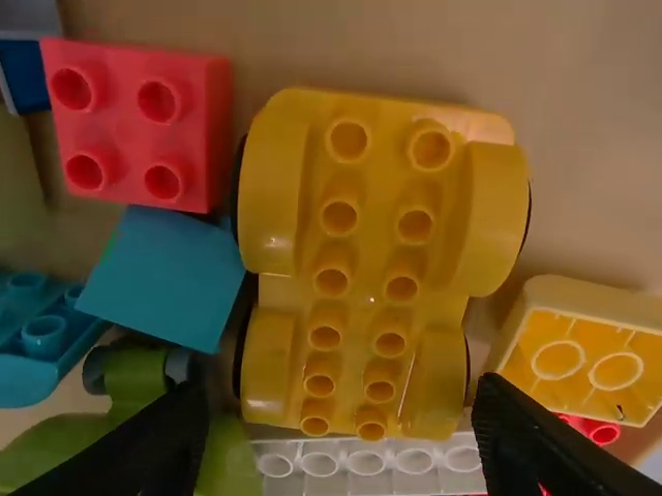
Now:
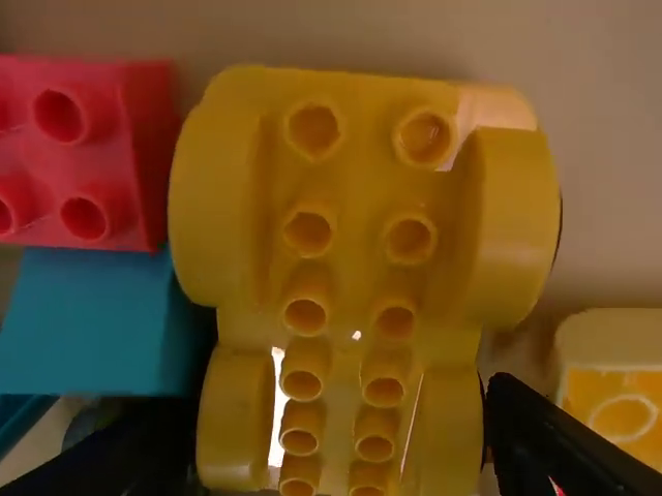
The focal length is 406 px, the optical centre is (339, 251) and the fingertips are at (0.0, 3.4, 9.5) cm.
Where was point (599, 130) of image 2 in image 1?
[565, 140]
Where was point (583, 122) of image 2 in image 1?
[553, 132]
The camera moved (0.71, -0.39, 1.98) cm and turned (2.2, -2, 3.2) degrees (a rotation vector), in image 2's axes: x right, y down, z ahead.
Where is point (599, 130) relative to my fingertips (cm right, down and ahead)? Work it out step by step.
Match in image 1: (565, 140)
Lens distortion: small
Corrected for the turn = (565, 140) rotated by (-2.2, 2, -3.2) degrees = (575, 142)
Shift in x = 575 - 599 = -24 px
Pixels from centre = 575 - 339 = 236 px
Depth = (focal length × move right - pixels from centre × move ahead) / shift = (406 × 0.71 - 236 × 1.98) / (-24) = (288.26 - 467.28) / (-24) = -179.02 / (-24) = 7.5 cm
Right of the camera = (x - centre x) × depth / focal length = (599 - 339) × 7.5 / 406 = 4.8 cm
Down from the camera = (y - centre y) × depth / focal length = (130 - 251) × 7.5 / 406 = -2.2 cm
Offset = (right, down, depth) - fingertips = (4.8, -2.2, 7.5) - (0.0, 3.4, 9.5) = (4.8, -5.6, -2.0) cm
Is that point where the fingertips would close? no
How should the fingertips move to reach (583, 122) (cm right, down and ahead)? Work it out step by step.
Match in image 1: (553, 132)
Lens distortion: small
Corrected for the turn = (553, 132) rotated by (-2.2, 2, -3.2) degrees = (562, 134)
Shift in x = 562 - 583 = -21 px
Pixels from centre = 562 - 339 = 223 px
Depth = (focal length × move right - pixels from centre × move ahead) / shift = (406 × 0.71 - 223 × 1.98) / (-21) = (288.26 - 441.54) / (-21) = -153.28 / (-21) = 7.3 cm
Right of the camera = (x - centre x) × depth / focal length = (583 - 339) × 7.3 / 406 = 4.4 cm
Down from the camera = (y - centre y) × depth / focal length = (122 - 251) × 7.3 / 406 = -2.3 cm
Offset = (right, down, depth) - fingertips = (4.4, -2.3, 7.3) - (0.0, 3.4, 9.5) = (4.4, -5.7, -2.2) cm
Is that point where the fingertips would close? no
